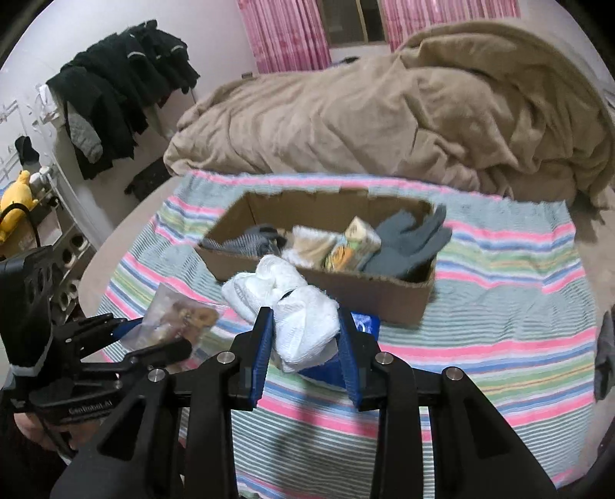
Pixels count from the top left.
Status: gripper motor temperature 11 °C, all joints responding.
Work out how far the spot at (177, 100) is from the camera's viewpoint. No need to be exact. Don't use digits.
one hundred thirty-eight centimetres
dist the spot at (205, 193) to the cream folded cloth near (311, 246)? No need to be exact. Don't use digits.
thirty-one centimetres
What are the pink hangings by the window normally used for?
They are curtains, used to block light and give privacy.
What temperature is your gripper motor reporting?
My gripper motor is reporting 11 °C.
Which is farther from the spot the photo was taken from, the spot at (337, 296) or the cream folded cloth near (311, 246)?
the cream folded cloth near (311, 246)
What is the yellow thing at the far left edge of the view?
A yellow plush toy
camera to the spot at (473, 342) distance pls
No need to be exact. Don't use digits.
seventeen centimetres
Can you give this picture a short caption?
A robot gripper holds a bunched white cloth above a bed with a striped cover and an open cardboard box.
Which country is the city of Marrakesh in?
Marrakesh is in Morocco.
